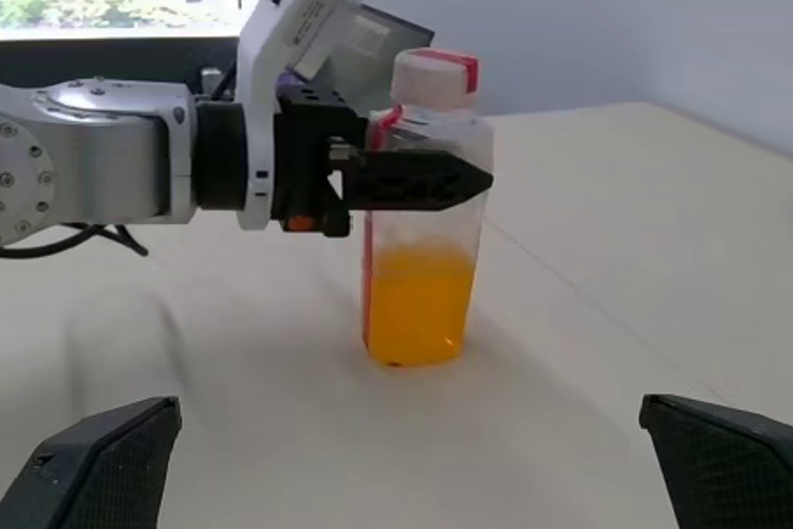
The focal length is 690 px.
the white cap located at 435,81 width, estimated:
37 mm.
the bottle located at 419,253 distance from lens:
335 mm.
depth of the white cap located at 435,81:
300 mm.
